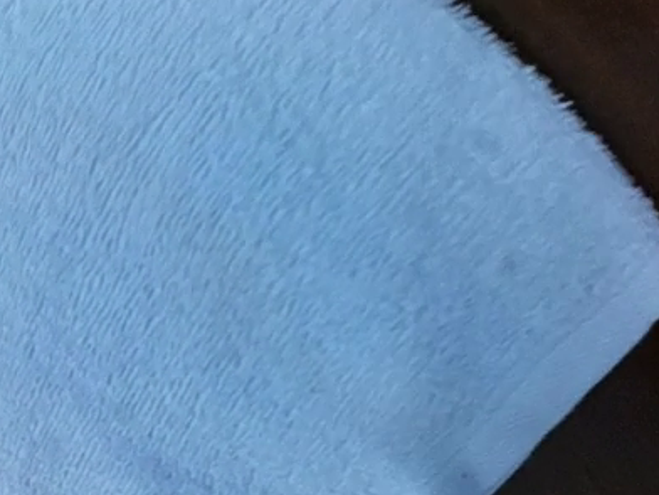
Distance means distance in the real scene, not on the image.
### distance from pixel (2, 164) to pixel (402, 462)?
around 11.9 centimetres

### distance from pixel (616, 130) to pixel (580, 39)?
around 2.1 centimetres

### distance from pixel (525, 36) to pixel (627, 460)?
around 10.9 centimetres

### distance from camera to pixel (402, 462)?
around 13.0 centimetres

### How far back from the lens is pixel (580, 39)?
around 10.8 centimetres

### Can you tell how far pixel (2, 164) is from the camera?
around 12.0 centimetres

### What's the z-distance of pixel (627, 460) from the camera?
around 12.7 centimetres

